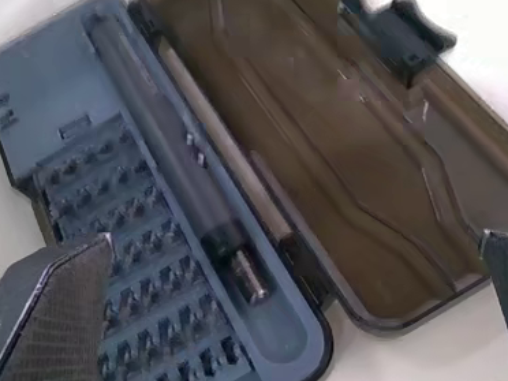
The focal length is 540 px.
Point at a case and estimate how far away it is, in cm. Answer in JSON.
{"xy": [275, 148], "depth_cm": 21.8}
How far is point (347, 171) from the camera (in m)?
0.206
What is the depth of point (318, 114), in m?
0.221
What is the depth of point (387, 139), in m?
0.208
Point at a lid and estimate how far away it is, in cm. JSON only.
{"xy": [389, 165], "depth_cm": 20.3}
